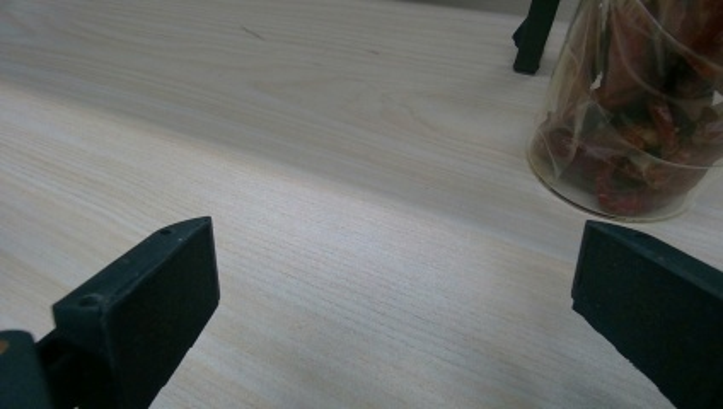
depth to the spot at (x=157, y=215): 6.1 inches
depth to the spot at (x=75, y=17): 11.4 inches
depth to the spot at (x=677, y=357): 2.6 inches
